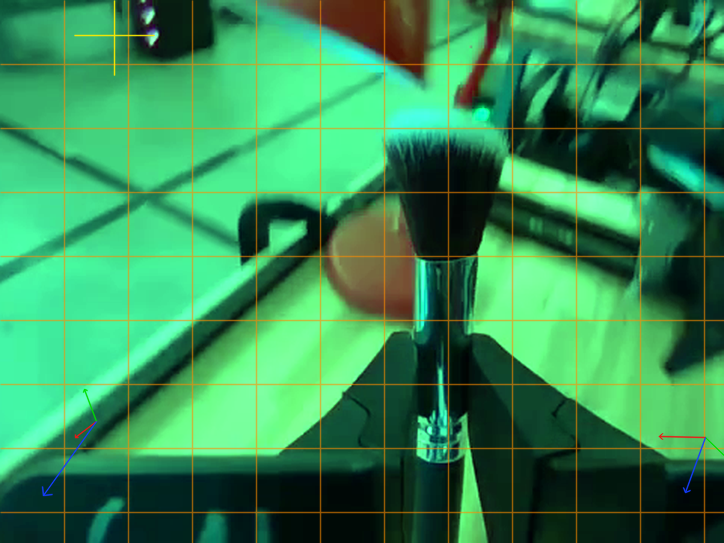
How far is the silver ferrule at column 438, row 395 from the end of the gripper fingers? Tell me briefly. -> That's about 0.4 inches.
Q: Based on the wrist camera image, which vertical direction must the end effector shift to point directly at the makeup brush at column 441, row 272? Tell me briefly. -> Head up to aim at the makeup brush at column 441, row 272.
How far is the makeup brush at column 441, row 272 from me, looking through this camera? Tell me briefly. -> It's about 3.8 inches away.
